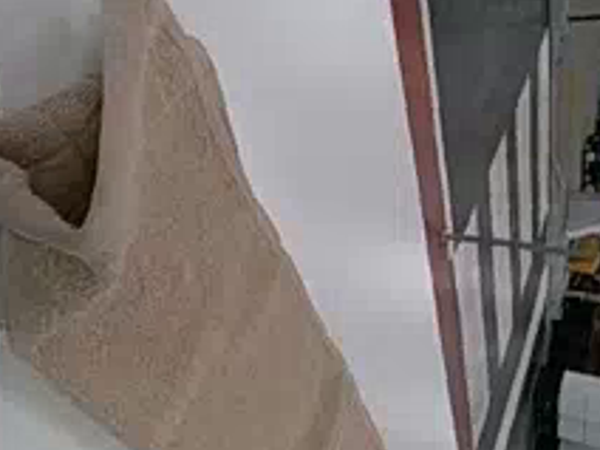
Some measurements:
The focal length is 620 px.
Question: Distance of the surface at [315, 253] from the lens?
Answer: Somewhere near 48.8 centimetres.

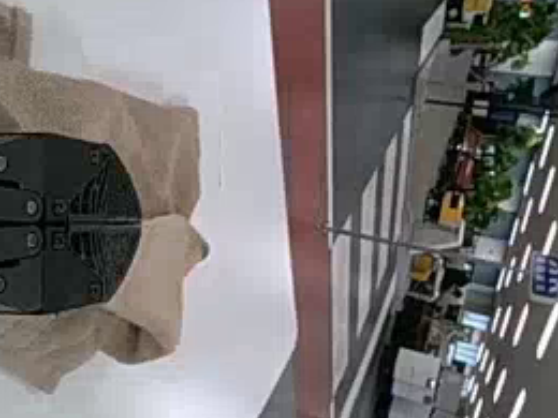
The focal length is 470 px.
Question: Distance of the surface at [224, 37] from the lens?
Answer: Somewhere near 50.3 centimetres.

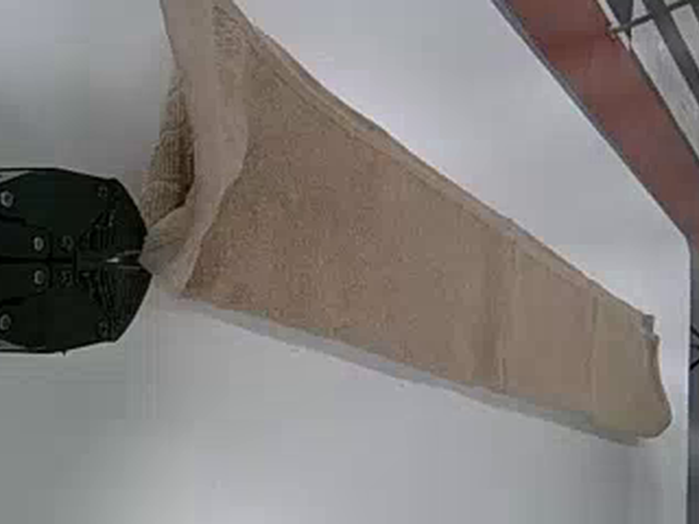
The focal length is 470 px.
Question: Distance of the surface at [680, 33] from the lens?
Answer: Somewhere near 418.1 centimetres.

